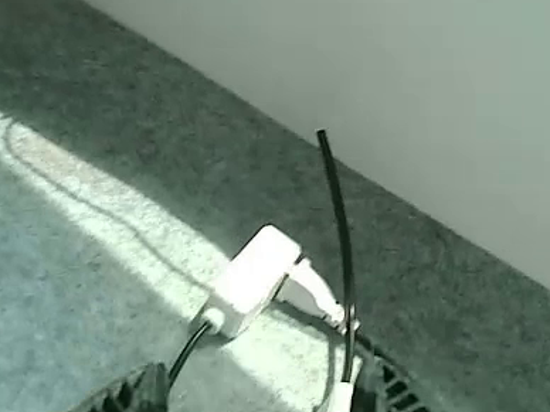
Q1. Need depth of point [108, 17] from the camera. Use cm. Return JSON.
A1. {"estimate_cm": 42.8}

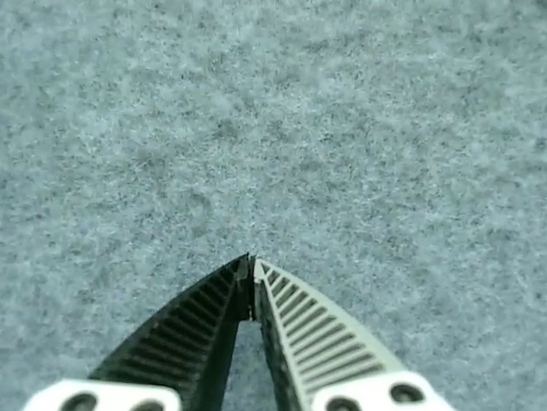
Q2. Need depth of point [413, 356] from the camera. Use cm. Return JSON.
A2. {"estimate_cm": 13.1}

